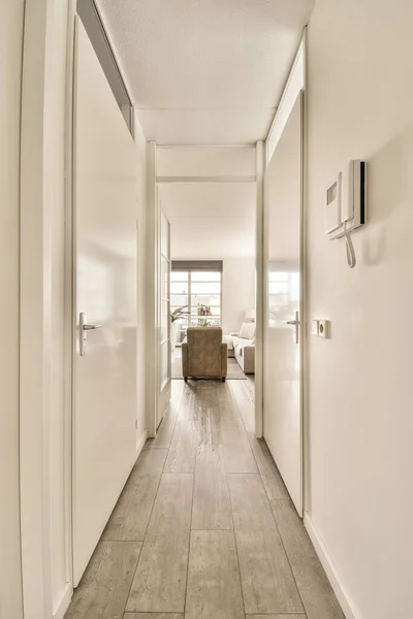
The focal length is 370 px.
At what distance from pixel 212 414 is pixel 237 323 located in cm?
598

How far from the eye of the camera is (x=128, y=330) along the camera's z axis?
219cm

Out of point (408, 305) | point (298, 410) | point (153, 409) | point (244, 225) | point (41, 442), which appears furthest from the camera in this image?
point (244, 225)

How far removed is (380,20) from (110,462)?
2.03m

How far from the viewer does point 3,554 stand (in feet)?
3.40

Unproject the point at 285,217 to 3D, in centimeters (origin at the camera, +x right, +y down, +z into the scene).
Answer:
(48, -56, 222)

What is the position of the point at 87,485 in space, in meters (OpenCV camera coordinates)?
(-0.49, 0.72, 1.49)

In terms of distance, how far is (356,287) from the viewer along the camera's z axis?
4.01ft

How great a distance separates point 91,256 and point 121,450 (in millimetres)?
1128

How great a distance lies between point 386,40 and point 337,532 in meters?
1.63

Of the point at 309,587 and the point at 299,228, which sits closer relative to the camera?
the point at 309,587

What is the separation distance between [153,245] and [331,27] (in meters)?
2.00

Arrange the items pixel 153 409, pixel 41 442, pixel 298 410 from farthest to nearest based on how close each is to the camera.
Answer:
pixel 153 409 → pixel 298 410 → pixel 41 442

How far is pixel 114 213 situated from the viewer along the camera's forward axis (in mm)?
1875

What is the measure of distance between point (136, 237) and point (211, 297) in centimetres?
722

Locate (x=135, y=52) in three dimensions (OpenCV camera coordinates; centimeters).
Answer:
(-40, -145, 207)

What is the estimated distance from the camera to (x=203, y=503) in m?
2.03

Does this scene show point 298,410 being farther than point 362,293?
Yes

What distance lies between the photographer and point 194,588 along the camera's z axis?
140cm

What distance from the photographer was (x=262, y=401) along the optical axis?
3084 mm

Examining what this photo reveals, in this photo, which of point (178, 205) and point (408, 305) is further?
point (178, 205)

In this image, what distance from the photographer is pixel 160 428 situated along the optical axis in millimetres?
3285

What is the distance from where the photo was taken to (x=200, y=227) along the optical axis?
20.9 ft
